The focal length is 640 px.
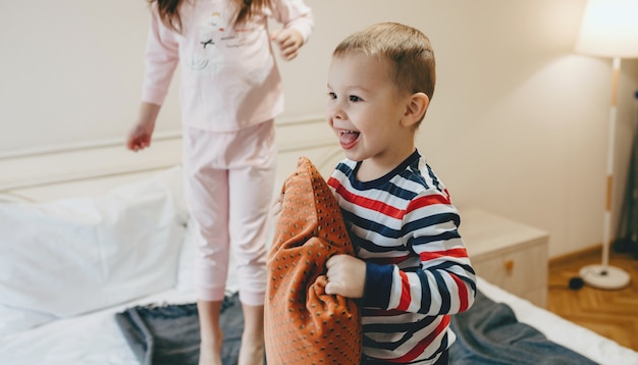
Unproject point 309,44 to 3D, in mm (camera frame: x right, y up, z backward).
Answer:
(-36, 508, -2369)

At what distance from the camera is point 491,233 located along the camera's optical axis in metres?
2.56

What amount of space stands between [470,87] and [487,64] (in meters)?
0.13

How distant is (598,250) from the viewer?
3.42m

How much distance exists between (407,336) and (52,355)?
112 cm

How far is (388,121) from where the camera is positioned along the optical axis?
0.90 m

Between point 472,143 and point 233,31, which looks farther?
point 472,143

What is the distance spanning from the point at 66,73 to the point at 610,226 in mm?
2818

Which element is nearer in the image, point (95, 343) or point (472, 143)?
point (95, 343)

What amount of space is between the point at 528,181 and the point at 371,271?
7.95 feet

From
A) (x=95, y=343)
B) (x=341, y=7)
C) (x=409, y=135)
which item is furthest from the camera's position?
(x=341, y=7)

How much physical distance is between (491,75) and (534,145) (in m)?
0.45

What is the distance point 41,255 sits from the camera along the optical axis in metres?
1.85

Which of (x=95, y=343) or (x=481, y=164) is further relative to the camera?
(x=481, y=164)

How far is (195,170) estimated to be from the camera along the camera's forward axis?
143 centimetres

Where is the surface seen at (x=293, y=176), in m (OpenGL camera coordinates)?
(-0.04, 0.01, -1.00)

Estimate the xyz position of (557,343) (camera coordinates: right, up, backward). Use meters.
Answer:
(0.63, -0.42, -1.70)

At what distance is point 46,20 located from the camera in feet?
6.53

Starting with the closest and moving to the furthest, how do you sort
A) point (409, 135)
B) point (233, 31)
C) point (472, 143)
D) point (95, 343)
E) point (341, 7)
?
point (409, 135) < point (233, 31) < point (95, 343) < point (341, 7) < point (472, 143)

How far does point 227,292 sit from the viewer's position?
1984 mm

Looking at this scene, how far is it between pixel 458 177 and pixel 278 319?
6.78 ft

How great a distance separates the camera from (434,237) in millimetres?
852

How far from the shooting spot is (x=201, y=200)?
4.74 ft
